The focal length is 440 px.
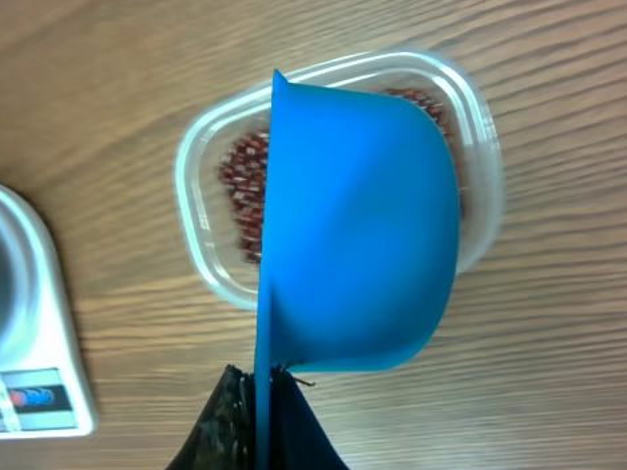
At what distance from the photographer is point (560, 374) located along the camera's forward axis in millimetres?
279

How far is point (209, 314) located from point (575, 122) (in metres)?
0.264

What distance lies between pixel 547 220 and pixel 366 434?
18.2cm

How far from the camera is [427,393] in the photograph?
295 millimetres

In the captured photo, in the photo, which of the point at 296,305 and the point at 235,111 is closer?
the point at 296,305

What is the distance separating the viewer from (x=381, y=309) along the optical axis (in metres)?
0.098

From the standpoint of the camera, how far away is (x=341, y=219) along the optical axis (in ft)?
0.307

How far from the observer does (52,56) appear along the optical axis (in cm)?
31.7

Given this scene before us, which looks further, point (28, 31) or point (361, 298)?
point (28, 31)

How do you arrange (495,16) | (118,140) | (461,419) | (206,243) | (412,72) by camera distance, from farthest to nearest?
(118,140) > (461,419) > (495,16) > (206,243) > (412,72)

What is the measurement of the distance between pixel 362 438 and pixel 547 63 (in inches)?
10.41

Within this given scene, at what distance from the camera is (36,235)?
312 millimetres

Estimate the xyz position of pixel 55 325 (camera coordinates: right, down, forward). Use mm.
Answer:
(-201, 71, 317)

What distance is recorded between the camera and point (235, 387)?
0.259 ft

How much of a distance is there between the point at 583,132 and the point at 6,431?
0.483m

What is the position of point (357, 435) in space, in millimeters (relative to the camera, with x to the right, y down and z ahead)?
(30, 140, 307)

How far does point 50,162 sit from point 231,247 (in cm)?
18.6

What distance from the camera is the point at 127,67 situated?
30.7 cm

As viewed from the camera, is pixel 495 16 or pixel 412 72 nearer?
pixel 412 72

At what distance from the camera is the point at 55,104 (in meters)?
0.321

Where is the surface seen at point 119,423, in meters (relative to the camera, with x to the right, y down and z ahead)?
(-0.159, 0.156, 0.340)

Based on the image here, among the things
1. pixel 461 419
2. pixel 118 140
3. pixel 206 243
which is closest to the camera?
pixel 206 243

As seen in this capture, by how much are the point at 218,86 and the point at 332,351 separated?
249mm
